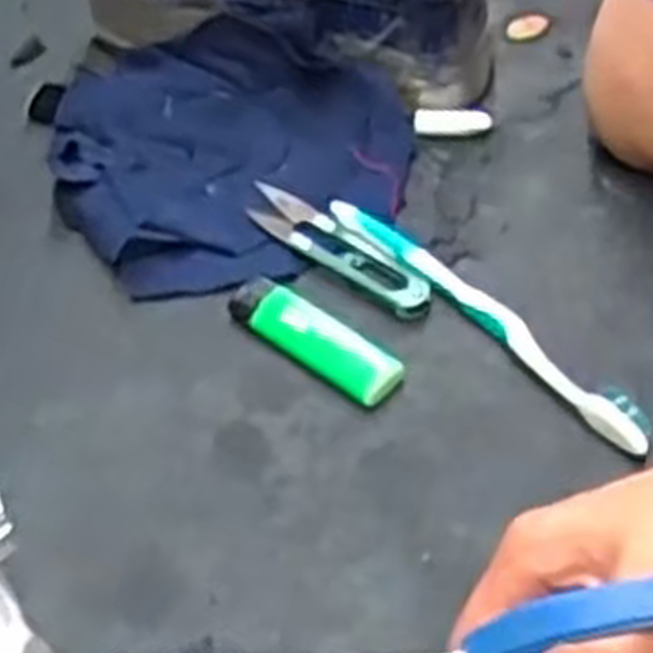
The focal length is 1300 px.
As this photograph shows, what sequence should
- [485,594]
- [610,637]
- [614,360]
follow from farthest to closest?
[614,360] > [485,594] > [610,637]

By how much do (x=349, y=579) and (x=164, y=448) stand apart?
0.322 ft

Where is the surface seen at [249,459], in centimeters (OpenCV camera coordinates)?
(-3.0, 5.2, 51.0)

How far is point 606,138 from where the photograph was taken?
22.74 inches

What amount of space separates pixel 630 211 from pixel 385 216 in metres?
0.110

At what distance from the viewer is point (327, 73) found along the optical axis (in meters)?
0.609

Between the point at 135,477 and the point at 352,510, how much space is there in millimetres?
88

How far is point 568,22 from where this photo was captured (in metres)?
0.666

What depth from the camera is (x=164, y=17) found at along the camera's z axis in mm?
638

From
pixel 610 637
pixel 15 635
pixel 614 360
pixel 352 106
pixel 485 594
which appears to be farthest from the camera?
pixel 352 106

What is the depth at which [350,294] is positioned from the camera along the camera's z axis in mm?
554

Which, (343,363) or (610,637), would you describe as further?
(343,363)

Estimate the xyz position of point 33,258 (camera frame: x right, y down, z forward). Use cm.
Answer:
(-13.0, -3.0, 57.8)

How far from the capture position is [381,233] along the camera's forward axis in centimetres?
56.4

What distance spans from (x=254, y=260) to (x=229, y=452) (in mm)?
96

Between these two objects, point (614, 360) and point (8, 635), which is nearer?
point (8, 635)

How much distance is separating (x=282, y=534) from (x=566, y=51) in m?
0.306

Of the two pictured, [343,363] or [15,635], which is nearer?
[15,635]

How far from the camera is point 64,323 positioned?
0.559 meters

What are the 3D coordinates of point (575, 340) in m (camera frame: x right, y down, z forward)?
(0.102, 0.006, 0.526)

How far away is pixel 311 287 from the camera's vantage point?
0.558 m

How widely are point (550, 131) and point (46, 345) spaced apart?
25.7cm

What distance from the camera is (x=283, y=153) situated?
604mm
